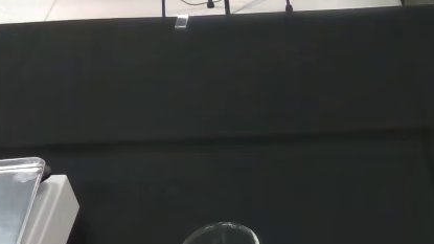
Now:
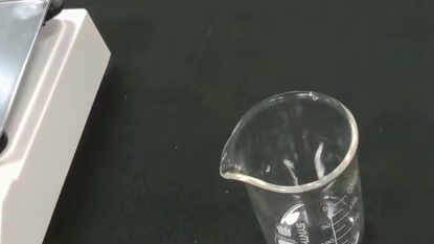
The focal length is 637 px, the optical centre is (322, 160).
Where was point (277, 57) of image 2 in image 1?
[204, 205]
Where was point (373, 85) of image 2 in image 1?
[272, 222]
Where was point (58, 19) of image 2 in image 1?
[46, 182]
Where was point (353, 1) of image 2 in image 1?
[258, 166]
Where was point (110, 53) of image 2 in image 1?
[79, 206]
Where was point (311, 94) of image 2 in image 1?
[230, 224]
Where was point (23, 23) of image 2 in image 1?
[23, 185]
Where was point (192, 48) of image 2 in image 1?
[142, 200]
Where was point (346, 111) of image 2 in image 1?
[252, 233]
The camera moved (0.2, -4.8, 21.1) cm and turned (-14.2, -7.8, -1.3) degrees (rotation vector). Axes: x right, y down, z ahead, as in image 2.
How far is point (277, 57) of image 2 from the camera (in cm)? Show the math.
Same point in image 1: (204, 205)
Lens distortion: small
Without the rotation = (204, 205) rotated by (14.2, 7.8, 1.3) degrees = (292, 44)
Shift in x = 292 - 277 = 15 px
Pixels from centre = 292 - 322 = -30 px
Depth = (focal length · move right - pixels from centre · move ahead) / shift = (637 · 0.2 - (-30) · 21.1) / 15 = (127.4 - (-633)) / 15 = 760.4 / 15 = 50.7 cm
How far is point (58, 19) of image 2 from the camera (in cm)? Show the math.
Same point in image 1: (46, 182)
Lens distortion: small
Without the rotation = (46, 182) rotated by (14.2, 7.8, 1.3) degrees = (141, 19)
Shift in x = 141 - 58 = 83 px
Pixels from centre = 141 - 322 = -181 px
Depth = (focal length · move right - pixels from centre · move ahead) / shift = (637 · 0.2 - (-181) · 21.1) / 83 = (127.4 - (-3819.1)) / 83 = 3946.5 / 83 = 47.5 cm
